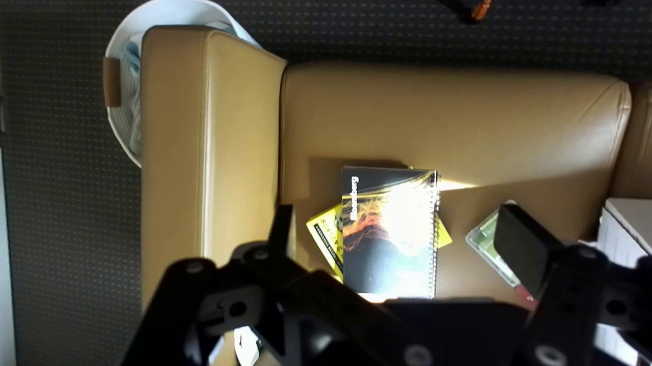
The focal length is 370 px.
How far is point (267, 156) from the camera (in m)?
0.667
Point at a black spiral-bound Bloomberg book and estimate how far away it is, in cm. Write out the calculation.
Pixel: (390, 196)
Endpoints: (342, 231), (437, 233)
Size in the image = sqrt((437 - 342)^2 + (233 - 231)^2) = 95 px
Actual size: about 15.4 cm
Depth = focal length * actual size / size in the image = 370 * 15.4 / 95 = 60.0 cm
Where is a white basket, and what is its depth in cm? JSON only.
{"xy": [166, 17], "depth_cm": 87.2}
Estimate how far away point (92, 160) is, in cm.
122.2
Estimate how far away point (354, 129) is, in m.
0.667
